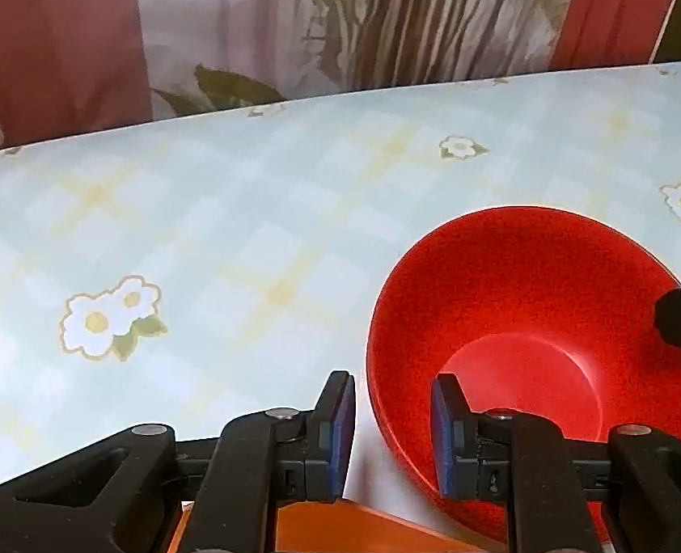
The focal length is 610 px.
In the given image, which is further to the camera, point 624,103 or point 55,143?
point 624,103

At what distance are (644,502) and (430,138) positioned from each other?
27.5 cm

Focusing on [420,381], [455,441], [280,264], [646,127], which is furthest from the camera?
[646,127]

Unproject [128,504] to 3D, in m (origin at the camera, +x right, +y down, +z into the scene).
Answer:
(-0.029, 0.031, 0.074)

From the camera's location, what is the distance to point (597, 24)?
1.296 feet

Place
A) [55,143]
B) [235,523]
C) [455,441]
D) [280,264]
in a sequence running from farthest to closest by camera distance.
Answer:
[55,143], [280,264], [455,441], [235,523]

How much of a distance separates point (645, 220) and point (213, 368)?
0.762 ft

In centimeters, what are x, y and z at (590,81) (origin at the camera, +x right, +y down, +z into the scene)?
(17.4, -13.7, 38.5)

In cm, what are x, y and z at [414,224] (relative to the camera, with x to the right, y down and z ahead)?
(3.5, -2.4, 28.4)

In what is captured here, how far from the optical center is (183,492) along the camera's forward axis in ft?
0.314

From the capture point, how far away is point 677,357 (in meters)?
0.183

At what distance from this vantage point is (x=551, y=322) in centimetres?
21.5

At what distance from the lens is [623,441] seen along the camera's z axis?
8.8 centimetres

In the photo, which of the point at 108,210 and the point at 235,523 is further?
the point at 108,210

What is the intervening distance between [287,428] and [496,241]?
0.124 metres

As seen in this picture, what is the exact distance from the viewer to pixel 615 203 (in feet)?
0.993

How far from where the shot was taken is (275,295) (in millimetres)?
254

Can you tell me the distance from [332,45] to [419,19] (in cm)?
6.1

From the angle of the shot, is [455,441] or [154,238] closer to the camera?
[455,441]

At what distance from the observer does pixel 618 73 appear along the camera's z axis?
1.301 feet

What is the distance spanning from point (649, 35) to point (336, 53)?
0.255 m

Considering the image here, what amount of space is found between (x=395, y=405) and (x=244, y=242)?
0.120 m

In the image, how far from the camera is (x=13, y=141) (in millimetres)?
378
